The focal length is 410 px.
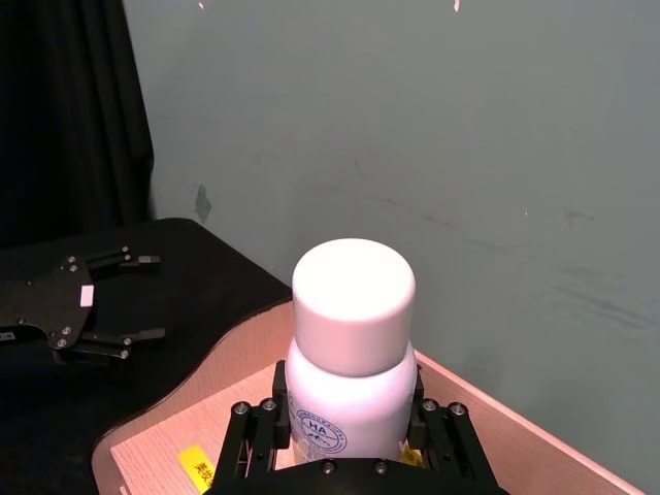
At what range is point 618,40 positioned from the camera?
25.4cm

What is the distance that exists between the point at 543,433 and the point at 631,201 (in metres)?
0.17

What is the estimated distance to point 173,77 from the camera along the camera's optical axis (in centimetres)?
72.3

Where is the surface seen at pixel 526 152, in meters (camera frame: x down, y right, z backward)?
(-0.074, 0.154, -0.313)

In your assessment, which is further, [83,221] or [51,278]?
[83,221]

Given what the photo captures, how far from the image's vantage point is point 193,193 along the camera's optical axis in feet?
2.58

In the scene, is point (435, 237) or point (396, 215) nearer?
point (435, 237)

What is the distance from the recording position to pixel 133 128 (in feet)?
2.80

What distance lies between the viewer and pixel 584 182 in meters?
0.29

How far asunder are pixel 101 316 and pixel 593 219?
538 mm

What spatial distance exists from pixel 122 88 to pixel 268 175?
47.0 centimetres

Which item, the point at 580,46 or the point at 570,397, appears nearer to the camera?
the point at 580,46

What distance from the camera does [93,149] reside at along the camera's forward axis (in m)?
0.83

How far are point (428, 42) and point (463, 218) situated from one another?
15.6 centimetres

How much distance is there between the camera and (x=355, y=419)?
4.68 inches

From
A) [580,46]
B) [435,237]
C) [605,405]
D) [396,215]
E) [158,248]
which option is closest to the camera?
[580,46]

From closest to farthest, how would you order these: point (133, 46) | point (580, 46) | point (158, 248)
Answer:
point (580, 46) → point (158, 248) → point (133, 46)

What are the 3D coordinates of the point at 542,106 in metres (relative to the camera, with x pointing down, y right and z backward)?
(-0.104, 0.158, -0.296)

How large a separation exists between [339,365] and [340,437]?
0.088ft

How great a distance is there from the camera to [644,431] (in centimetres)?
30.0

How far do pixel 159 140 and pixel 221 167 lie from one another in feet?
0.85

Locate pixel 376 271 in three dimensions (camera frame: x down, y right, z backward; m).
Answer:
(0.007, 0.014, -0.117)

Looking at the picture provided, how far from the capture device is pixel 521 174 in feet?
1.05
